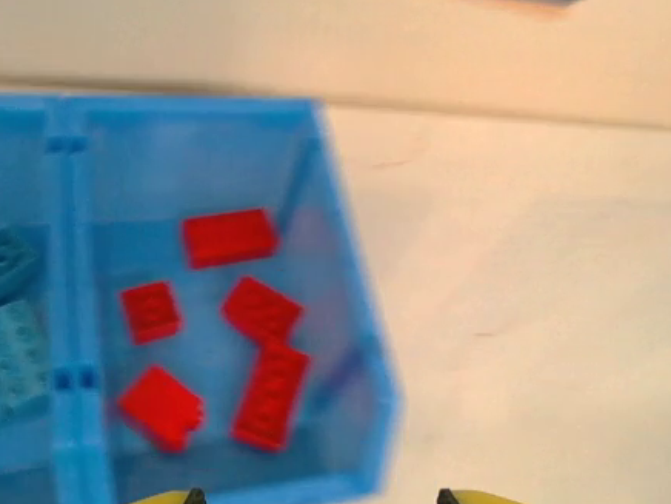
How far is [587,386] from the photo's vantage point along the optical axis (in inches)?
18.66

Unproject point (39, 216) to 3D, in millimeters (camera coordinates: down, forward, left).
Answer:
(-24, 400, 199)

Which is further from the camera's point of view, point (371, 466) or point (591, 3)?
point (591, 3)

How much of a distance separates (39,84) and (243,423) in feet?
1.071

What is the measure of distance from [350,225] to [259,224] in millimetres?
112

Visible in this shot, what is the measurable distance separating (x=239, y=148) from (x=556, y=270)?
297mm

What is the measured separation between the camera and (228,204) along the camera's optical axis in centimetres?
44.1

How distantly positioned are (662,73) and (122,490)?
601 millimetres

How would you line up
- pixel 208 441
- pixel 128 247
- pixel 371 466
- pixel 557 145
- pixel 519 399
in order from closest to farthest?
pixel 371 466 → pixel 208 441 → pixel 128 247 → pixel 519 399 → pixel 557 145

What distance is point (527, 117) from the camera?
62.7 cm

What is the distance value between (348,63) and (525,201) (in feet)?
0.660

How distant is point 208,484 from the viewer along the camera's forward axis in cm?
35.4

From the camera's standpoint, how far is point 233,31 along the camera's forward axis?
1.576ft

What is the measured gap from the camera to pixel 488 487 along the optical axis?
0.407m

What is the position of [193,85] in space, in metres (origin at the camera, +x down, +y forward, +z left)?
(-0.140, 0.518, 0.121)

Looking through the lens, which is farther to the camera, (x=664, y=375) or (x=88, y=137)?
(x=664, y=375)

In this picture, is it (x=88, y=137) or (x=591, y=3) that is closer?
(x=88, y=137)

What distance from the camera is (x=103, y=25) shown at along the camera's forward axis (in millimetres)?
455

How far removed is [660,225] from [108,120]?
1.683 feet

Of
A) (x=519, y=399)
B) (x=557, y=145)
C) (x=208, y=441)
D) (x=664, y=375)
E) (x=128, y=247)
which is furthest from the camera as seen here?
(x=557, y=145)

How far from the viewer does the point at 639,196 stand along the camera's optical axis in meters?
0.611

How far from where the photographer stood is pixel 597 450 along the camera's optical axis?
44.6 centimetres

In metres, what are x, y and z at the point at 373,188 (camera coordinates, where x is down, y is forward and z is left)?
(-0.053, 0.520, -0.031)
